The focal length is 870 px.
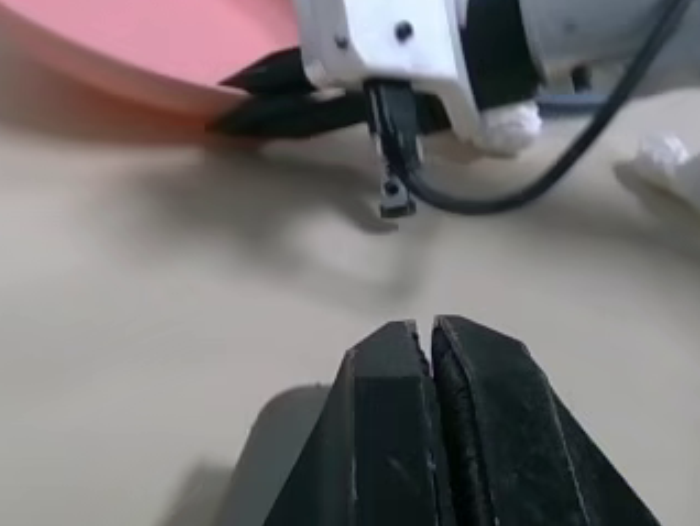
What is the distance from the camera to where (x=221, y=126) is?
36.0 centimetres

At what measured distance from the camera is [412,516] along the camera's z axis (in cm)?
6.3

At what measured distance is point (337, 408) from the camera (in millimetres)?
75

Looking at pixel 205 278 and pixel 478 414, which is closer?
pixel 478 414

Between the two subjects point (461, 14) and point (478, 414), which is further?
point (461, 14)

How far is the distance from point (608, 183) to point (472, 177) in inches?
2.59

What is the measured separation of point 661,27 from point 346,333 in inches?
5.79

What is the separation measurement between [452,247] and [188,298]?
0.343ft

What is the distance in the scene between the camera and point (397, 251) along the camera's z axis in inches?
12.80

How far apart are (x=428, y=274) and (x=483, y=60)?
8.2 centimetres

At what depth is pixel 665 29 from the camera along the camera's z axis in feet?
0.956

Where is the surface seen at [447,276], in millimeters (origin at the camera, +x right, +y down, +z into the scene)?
(35, 5, 316)

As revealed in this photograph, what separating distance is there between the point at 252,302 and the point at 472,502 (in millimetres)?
227

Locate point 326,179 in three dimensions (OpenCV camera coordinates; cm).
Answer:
(-0.9, -3.4, 36.0)

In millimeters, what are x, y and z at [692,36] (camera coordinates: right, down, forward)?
(118, -78, 300)

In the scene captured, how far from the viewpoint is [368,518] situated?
0.062 m

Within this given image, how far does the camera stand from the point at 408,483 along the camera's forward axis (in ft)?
0.214

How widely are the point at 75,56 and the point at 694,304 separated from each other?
0.818 ft

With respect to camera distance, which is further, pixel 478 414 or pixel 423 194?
pixel 423 194

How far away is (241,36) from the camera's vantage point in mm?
451

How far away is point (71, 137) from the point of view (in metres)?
0.360
